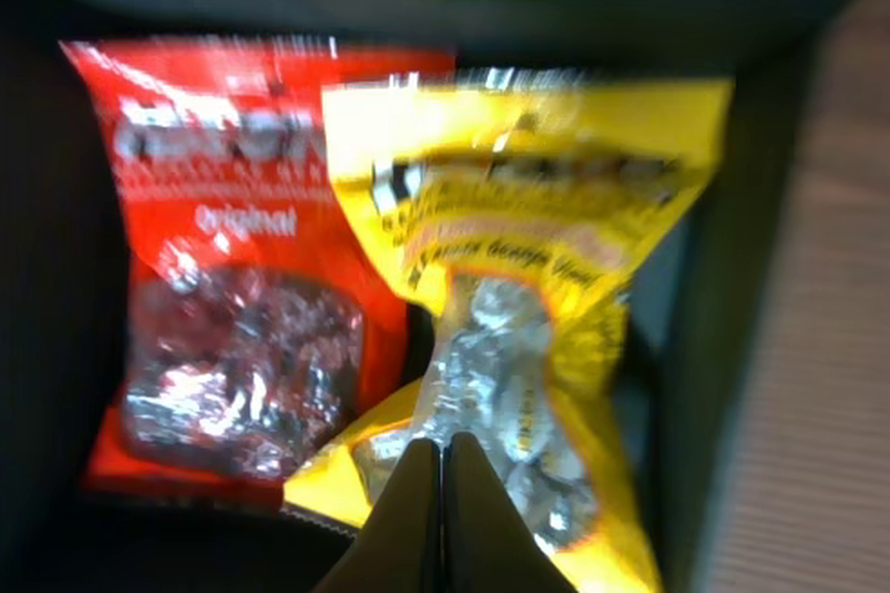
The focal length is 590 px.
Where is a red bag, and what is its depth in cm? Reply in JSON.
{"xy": [267, 314], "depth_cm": 18.0}
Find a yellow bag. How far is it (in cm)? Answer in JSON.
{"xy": [515, 187], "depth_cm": 16.1}
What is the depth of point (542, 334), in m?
0.16
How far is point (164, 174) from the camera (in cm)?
17.8
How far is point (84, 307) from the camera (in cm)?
18.4
